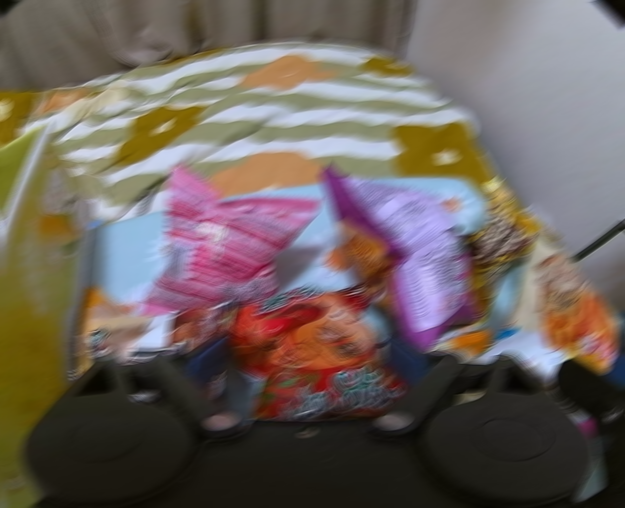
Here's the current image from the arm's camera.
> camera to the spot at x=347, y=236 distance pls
Around 0.190 m.
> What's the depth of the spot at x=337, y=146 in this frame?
Around 0.580 m.
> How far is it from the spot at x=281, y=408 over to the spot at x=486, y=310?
Around 0.207 m.
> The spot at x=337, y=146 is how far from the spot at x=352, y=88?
Around 0.277 m.
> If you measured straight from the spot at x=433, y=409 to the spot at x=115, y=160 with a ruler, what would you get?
Around 0.754 m.
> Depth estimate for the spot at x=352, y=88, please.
Around 0.694 m.
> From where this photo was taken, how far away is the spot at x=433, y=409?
Around 0.065 m.
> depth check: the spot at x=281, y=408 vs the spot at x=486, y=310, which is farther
The spot at x=486, y=310.
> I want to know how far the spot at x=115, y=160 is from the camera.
Around 0.550 m.
